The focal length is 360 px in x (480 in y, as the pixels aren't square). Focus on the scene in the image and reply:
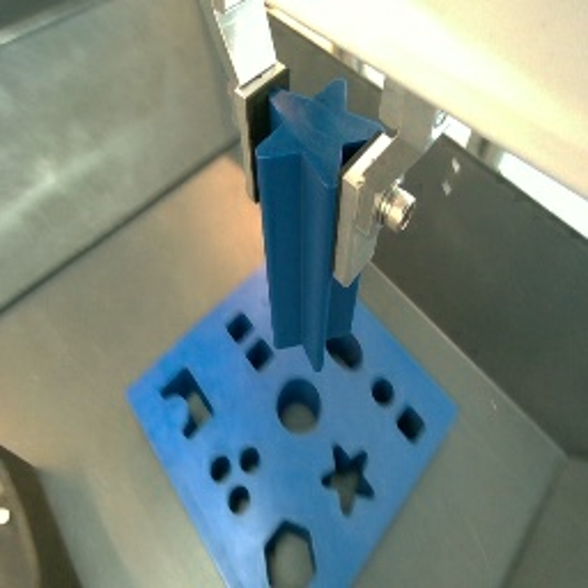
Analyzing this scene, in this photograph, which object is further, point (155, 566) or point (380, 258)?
point (380, 258)

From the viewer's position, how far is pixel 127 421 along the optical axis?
1.280ft

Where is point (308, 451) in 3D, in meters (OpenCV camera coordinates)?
(0.020, 0.108, 0.327)

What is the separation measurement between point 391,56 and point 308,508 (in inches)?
11.30

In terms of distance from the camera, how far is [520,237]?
1.051ft

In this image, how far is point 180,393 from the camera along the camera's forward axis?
37.7 centimetres

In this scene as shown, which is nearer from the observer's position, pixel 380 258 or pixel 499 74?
pixel 499 74

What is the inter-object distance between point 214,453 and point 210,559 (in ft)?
0.254

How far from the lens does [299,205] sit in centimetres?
12.8

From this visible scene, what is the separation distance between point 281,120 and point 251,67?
0.063ft

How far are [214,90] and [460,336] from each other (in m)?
0.454

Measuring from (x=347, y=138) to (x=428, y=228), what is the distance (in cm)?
31.2

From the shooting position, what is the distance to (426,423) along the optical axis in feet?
1.114

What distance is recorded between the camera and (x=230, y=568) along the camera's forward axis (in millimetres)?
285

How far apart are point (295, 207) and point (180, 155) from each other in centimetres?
48.3

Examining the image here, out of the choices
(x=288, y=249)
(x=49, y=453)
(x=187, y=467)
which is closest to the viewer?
(x=288, y=249)

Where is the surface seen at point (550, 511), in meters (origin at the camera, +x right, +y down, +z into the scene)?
(0.253, 0.157, 0.342)

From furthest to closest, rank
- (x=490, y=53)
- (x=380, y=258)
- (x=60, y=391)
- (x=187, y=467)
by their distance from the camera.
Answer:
(x=380, y=258)
(x=60, y=391)
(x=187, y=467)
(x=490, y=53)

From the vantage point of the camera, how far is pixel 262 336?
0.379 metres

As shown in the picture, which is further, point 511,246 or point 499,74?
point 511,246

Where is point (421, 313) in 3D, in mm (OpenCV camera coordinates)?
(170, 19, 455)

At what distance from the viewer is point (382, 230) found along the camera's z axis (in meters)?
0.450

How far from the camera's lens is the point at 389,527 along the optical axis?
1.136 ft
